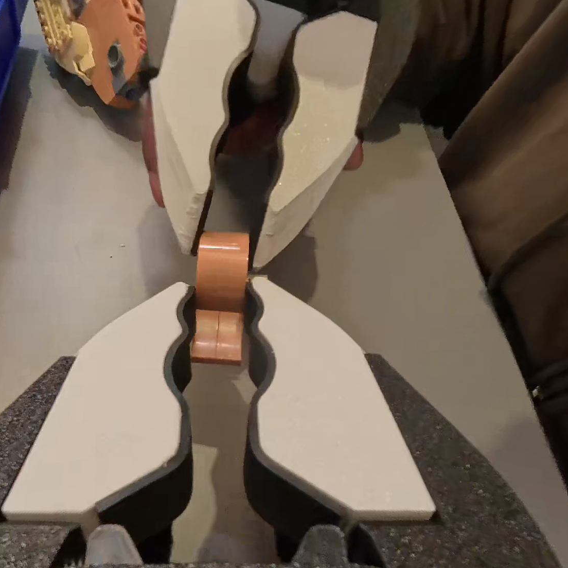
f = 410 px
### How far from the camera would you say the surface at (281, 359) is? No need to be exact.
Around 9 cm

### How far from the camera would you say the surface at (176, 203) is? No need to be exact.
Around 13 cm

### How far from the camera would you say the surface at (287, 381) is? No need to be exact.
Around 9 cm

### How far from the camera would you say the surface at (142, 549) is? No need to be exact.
Around 13 cm

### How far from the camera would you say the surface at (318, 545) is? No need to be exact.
Around 6 cm

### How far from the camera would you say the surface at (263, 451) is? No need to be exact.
Around 7 cm

